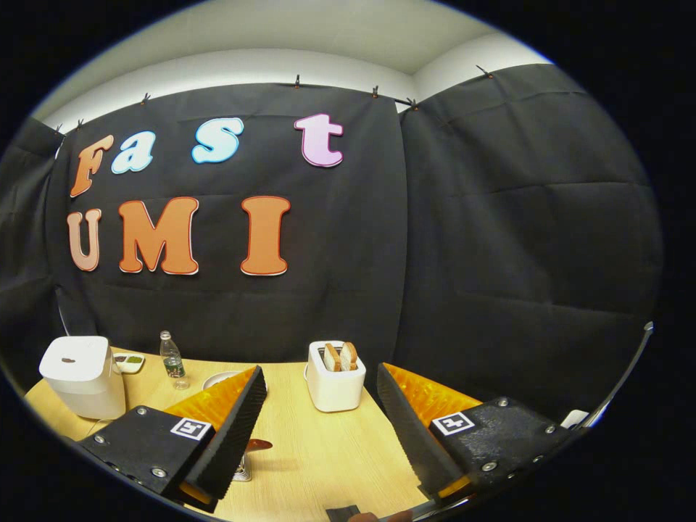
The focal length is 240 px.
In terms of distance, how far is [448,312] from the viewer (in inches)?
28.24

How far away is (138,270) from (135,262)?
0.134 ft

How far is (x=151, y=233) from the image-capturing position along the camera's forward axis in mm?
622

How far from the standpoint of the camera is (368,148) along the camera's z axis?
87.5 centimetres

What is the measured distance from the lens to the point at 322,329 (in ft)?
2.763

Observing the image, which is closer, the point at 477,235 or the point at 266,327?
the point at 477,235

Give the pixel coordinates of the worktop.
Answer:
[315, 449]

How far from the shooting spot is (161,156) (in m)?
0.590

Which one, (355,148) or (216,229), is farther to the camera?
(355,148)

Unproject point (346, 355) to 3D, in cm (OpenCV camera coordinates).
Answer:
(0.1, 25.3, 50.9)

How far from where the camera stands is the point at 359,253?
2.848 ft

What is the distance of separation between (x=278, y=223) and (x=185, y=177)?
425mm

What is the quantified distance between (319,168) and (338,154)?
11.5 centimetres

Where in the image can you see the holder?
(242,473)

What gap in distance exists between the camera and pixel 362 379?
49.4 cm

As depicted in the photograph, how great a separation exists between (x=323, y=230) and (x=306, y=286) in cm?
23.8

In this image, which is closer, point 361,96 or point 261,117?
point 261,117

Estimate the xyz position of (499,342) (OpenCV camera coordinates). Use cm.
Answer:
(45.4, 26.0, 53.2)

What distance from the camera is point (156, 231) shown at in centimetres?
62.9
